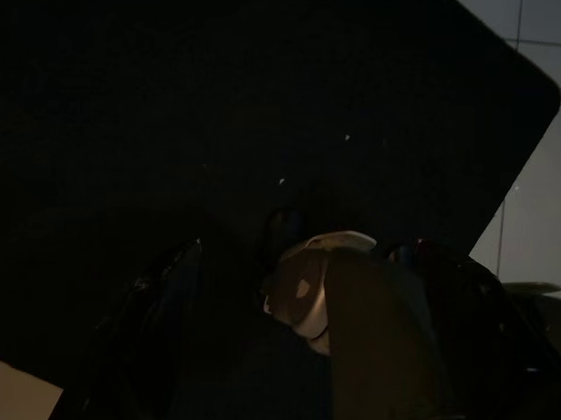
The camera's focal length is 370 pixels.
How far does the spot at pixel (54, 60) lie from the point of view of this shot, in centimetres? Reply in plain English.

Relative to the camera, the spot at pixel (54, 60) sits at a depth of 54.1 centimetres.

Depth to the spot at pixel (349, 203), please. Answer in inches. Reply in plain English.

In this image, the depth of the spot at pixel (349, 203) is roughly 25.2 inches.

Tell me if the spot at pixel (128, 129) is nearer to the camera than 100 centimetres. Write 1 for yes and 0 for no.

1

